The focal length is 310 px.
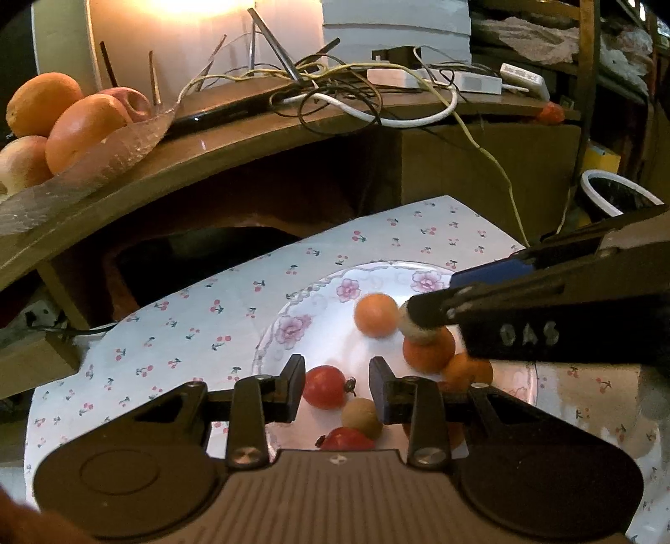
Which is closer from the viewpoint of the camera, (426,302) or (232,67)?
(426,302)

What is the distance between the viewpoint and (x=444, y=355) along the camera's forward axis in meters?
0.187

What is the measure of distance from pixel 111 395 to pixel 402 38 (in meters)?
0.783

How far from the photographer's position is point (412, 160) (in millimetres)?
334

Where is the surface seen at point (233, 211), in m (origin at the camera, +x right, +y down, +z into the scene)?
(-0.115, -0.087, 0.324)

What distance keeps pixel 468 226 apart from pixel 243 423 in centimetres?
32.3

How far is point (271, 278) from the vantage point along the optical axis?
29.7 cm

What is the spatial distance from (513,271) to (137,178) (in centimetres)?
27.5

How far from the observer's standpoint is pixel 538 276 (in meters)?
0.093

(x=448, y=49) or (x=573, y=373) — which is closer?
(x=573, y=373)

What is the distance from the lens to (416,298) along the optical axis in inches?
6.32

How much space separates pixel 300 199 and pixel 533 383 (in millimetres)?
318

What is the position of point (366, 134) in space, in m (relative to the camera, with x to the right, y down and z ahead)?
(0.036, -0.194, 0.354)

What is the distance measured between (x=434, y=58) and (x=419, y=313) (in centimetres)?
48.5

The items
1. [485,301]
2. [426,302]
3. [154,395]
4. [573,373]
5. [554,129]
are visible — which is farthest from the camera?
[554,129]

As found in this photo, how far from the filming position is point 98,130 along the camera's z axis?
16.2 cm

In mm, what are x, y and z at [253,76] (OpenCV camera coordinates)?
(-134, -339, 398)

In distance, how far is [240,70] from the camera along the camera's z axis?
0.484 metres

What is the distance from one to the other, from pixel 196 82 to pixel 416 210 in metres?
0.398

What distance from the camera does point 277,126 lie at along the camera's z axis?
25.0cm

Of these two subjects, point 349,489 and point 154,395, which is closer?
point 349,489

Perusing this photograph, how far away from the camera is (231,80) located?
40.4 centimetres

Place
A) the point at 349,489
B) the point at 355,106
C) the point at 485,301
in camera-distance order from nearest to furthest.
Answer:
the point at 349,489, the point at 485,301, the point at 355,106
